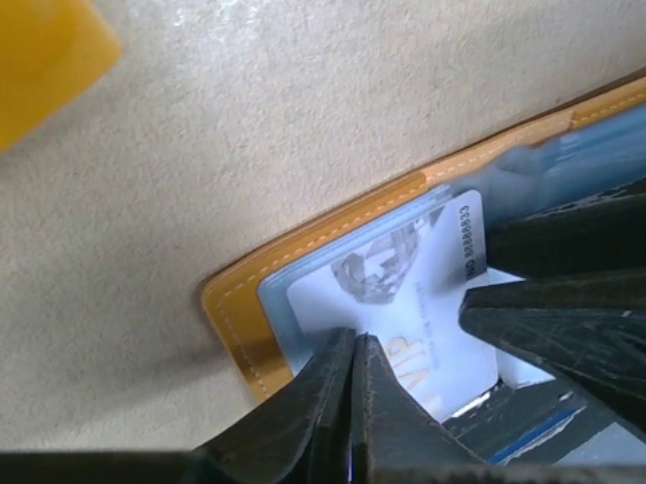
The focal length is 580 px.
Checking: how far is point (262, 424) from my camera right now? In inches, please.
3.4 inches
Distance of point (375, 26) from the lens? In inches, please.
4.2 inches
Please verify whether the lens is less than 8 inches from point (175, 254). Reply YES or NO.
YES
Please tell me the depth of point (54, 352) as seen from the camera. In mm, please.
118 millimetres
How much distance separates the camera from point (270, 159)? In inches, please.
4.5 inches
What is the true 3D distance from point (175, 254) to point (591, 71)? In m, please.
0.113 metres
